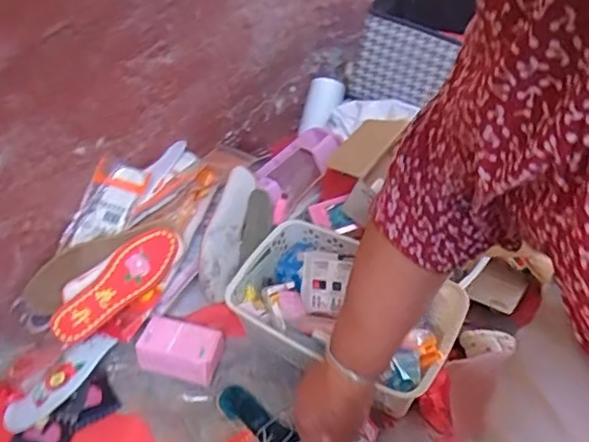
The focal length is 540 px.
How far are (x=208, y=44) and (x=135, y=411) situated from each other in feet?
1.971

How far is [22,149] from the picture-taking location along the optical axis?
698mm

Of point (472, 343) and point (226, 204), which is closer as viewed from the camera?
point (472, 343)

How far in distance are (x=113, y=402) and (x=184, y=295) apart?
0.192m

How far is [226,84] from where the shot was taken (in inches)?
39.61

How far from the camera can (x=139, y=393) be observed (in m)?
0.740

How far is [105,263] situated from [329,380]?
0.387 m

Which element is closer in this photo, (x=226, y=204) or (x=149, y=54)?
(x=149, y=54)

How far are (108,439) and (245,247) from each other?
365mm

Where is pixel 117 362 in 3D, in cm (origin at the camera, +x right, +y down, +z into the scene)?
(-25.6, 20.4, 76.4)

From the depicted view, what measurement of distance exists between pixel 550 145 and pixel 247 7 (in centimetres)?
85.7

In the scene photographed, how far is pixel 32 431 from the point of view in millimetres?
670

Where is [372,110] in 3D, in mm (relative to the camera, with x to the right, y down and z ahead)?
(147, -212, 1059)

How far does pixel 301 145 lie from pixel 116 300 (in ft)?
1.496

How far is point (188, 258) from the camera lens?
84.4 cm

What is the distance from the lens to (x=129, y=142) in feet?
2.823

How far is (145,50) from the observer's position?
2.667ft

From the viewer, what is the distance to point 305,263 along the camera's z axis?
0.813 metres

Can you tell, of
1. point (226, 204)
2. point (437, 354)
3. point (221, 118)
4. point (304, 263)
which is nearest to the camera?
point (437, 354)

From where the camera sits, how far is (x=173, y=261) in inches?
32.31

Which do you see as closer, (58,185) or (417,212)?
(417,212)

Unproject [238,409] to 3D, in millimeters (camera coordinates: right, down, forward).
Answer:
(-76, 251, 721)

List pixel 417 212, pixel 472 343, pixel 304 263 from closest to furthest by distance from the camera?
pixel 417 212 → pixel 472 343 → pixel 304 263
